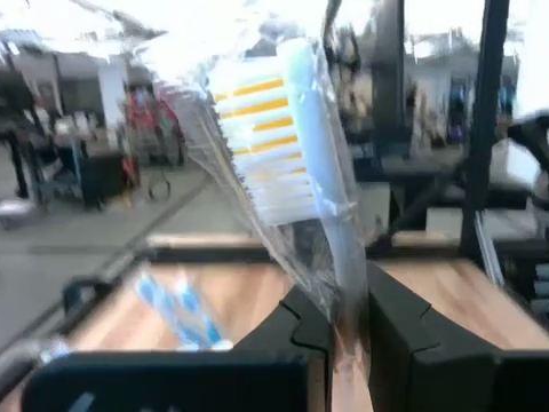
In this photo, of the spot at pixel (383, 243) and the plastic-wrapped toothbrush located at (288, 149), the more distant one is the spot at pixel (383, 243).
As for the spot at pixel (268, 278) and the spot at pixel (247, 71), the farther away is the spot at pixel (268, 278).
The z-distance from the camera to the spot at pixel (480, 92) is 64.0 centimetres.
The spot at pixel (300, 195) sits 8.1 centimetres from the camera.
The camera is separated from the spot at pixel (302, 156) by 7.9 centimetres.
The distance separating the plastic-wrapped toothbrush located at (288, 149) and the spot at pixel (268, 278) is roughly 66.7 centimetres.
From the lens, the spot at pixel (466, 196) is about 74.0 centimetres away.
